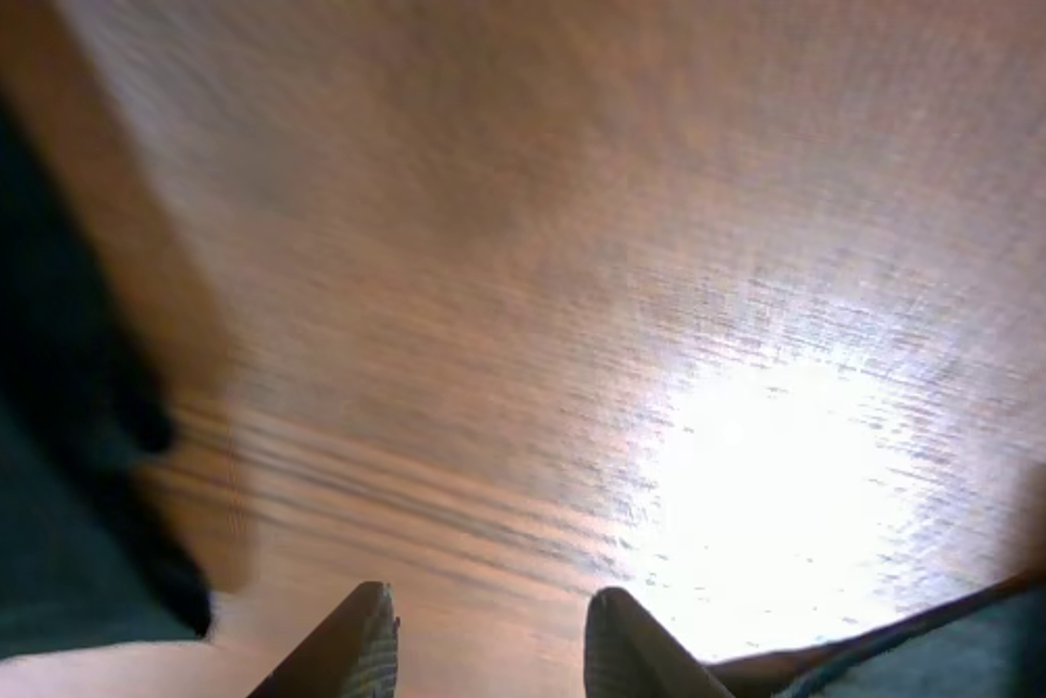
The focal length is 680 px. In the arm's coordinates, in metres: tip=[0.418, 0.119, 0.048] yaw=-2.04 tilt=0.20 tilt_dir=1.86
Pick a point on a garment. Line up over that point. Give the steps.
Garment: pixel (5, 555)
Spot straight below the gripper: (530, 380)
Offset right in the picture ≈ -0.158 m
Offset up in the picture ≈ -0.077 m
Picture right, in the arm's axes = (cos(yaw), sin(yaw)) = (cos(-2.04), sin(-2.04)) = (-0.452, -0.892)
Picture up, in the arm's axes = (-sin(yaw), cos(yaw)) = (0.892, -0.452)
Move = offset right × picture right + offset up × picture up = -0.158 × (-0.452, -0.892) + (-0.077) × (0.892, -0.452) = (0.003, 0.176) m
Goal = tip + move = (0.418, 0.119) + (0.003, 0.176) = (0.421, 0.295) m
Distance to move = √(0.003² + 0.176²) = 0.176 m
Lined up already (within 0.02 m)? 0.176 ≥ 0.02, so no
